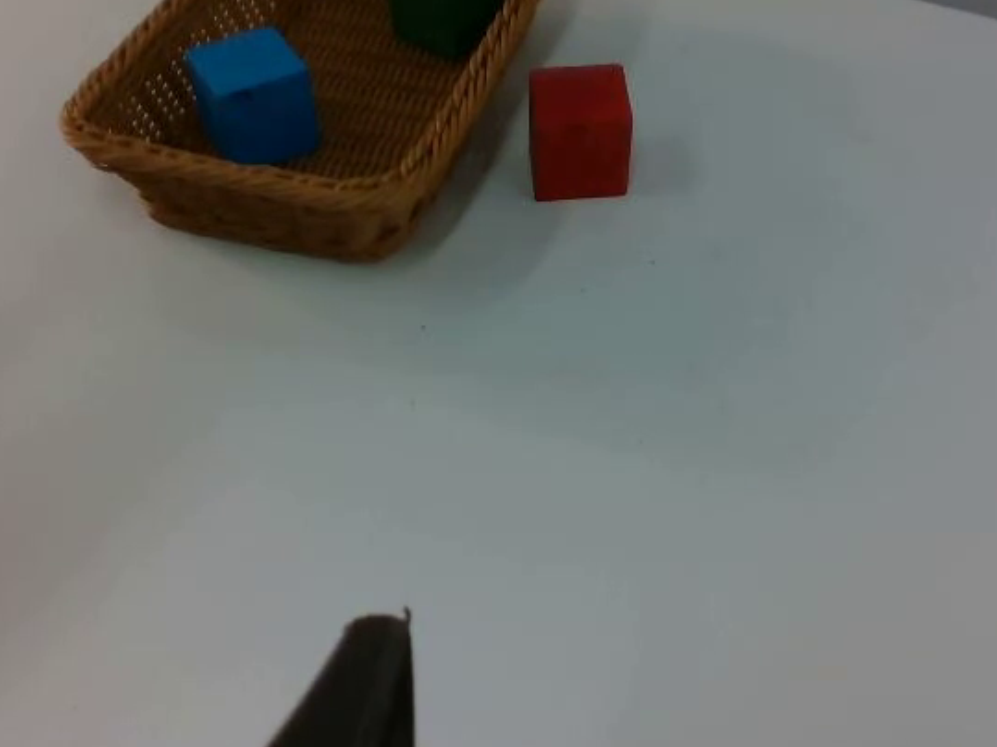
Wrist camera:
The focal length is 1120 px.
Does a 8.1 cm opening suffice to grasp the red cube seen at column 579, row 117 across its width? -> Yes
